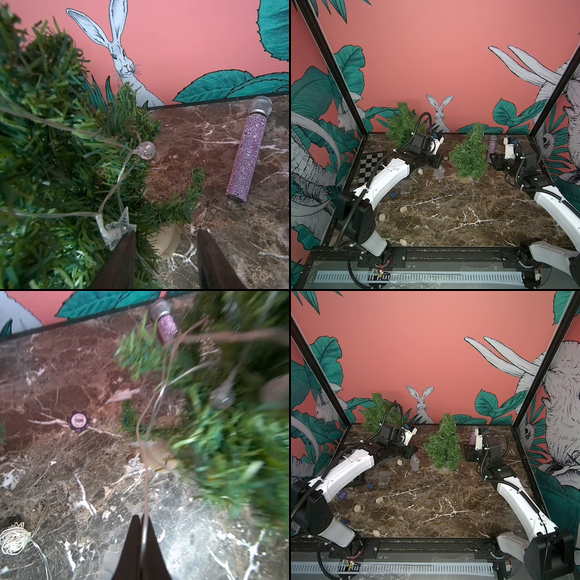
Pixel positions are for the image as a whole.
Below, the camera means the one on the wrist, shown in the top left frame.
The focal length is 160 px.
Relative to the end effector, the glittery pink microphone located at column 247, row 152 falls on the right.
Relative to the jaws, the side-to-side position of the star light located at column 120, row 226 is 3 centimeters to the left.
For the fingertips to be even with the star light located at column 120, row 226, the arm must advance 2 centimeters.
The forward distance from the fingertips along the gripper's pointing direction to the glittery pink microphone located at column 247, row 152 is 22 centimeters.
